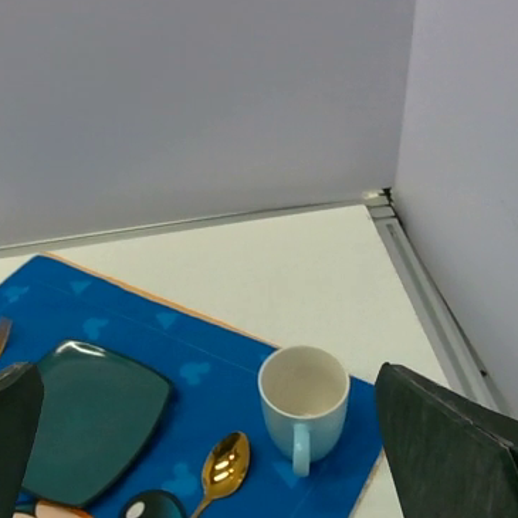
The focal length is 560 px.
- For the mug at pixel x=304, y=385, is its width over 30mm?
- Yes
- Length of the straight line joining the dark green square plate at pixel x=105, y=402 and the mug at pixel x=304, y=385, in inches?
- Looks like 8.7in.
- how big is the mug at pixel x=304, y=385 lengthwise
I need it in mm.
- Somewhere around 122mm.
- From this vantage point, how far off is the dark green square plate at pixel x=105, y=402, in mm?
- Its depth is about 624mm.
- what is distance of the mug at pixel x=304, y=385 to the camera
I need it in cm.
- Close to 55.7cm.
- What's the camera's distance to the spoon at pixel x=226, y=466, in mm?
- About 548mm from the camera.
